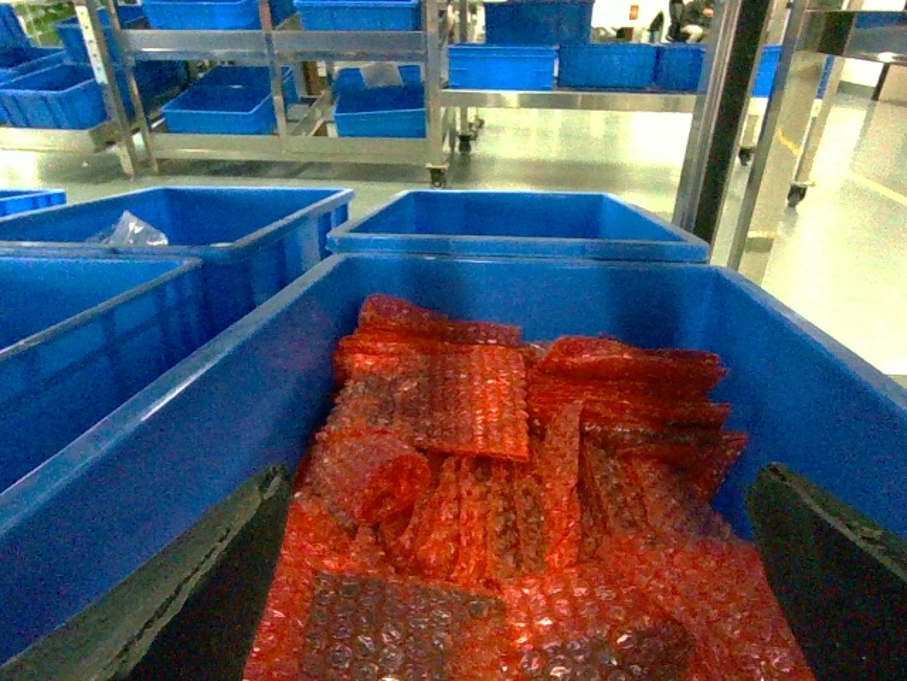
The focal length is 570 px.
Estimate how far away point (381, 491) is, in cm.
30.6
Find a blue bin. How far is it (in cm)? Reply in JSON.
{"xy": [688, 304], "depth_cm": 50.4}
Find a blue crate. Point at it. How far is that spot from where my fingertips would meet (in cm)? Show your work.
Where the fingertips would meet: pixel (513, 482), depth ≈ 10.1 cm
Blue crate: pixel (442, 223), depth ≈ 93.9 cm
Ahead = object depth − fingertip depth = 93.9 − 10.1 = 83.8 cm
Right of the fingertips ≈ -4.2 cm
Down from the fingertips ≈ -23.8 cm
Distance = √(ahead² + right² + down²) = √(83.8² + (-4.2)² + (-23.8)²) = 87.2 cm
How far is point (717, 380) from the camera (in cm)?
42.7
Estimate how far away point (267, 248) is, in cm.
61.6
